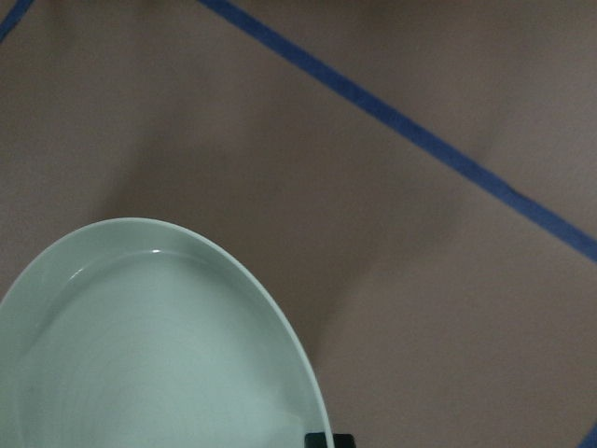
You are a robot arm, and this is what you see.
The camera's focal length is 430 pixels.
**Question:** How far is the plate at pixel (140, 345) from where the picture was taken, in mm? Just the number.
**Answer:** 201

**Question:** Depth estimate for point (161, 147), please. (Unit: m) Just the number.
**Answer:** 0.252

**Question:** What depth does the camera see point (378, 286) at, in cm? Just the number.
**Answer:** 23.0

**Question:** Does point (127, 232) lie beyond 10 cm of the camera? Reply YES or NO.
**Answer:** YES

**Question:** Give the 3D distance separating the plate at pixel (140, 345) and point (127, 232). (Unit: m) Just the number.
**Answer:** 0.054

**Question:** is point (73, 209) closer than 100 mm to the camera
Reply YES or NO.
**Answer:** NO

